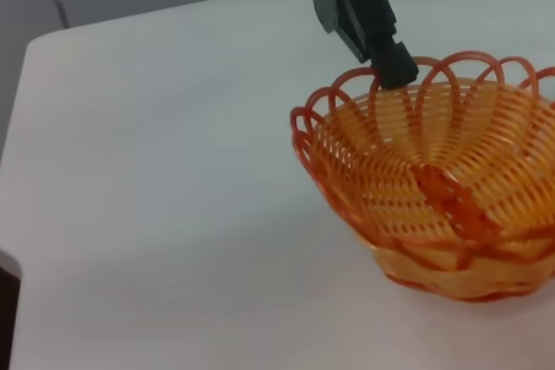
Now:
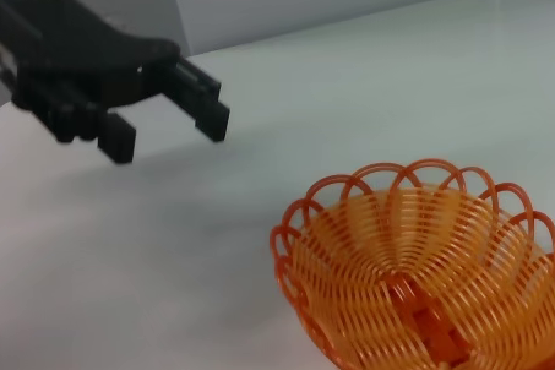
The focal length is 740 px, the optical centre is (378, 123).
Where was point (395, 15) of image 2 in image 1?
out of view
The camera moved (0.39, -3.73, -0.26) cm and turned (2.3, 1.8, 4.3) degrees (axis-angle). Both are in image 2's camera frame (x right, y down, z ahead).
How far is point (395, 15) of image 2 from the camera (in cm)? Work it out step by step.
Match in image 1: out of view, so can't triangulate
Estimated depth ≈ 86.1 cm
